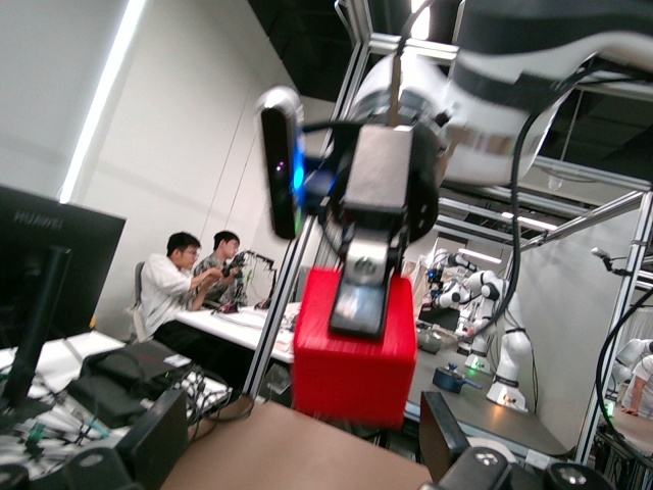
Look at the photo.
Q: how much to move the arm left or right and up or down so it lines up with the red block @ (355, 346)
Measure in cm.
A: right 2.4 / up 0.7
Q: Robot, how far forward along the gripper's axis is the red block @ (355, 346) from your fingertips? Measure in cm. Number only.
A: 4.5
